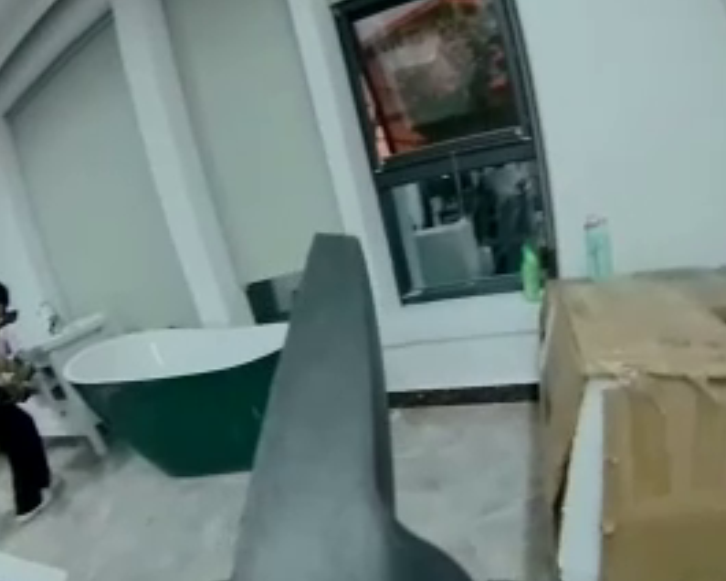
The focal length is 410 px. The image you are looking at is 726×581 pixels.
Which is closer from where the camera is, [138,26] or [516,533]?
[516,533]

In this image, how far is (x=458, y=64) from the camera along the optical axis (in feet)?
5.524

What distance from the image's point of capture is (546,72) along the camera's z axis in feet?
4.404

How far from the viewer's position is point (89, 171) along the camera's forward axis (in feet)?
7.857

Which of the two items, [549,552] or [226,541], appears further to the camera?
[226,541]

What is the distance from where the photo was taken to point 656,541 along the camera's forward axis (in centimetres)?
46.1

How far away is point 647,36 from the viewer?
1181 mm

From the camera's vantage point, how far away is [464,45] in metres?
1.653

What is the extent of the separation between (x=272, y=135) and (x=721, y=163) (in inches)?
72.15

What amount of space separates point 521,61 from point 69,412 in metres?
2.998

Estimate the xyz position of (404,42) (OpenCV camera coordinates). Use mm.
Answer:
(165, -1090, 1738)

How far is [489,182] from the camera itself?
175.1 cm

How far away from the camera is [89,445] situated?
2356 mm

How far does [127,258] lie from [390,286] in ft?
5.541

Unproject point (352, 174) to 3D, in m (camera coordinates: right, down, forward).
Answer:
(-0.046, -0.477, 1.707)

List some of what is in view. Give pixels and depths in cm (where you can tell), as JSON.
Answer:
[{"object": "dark nozzle", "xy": [330, 574]}, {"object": "green tub", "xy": [182, 396], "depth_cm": 154.1}]

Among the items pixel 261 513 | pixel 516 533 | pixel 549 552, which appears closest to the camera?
pixel 261 513

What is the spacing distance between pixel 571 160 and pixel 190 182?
173.8 cm
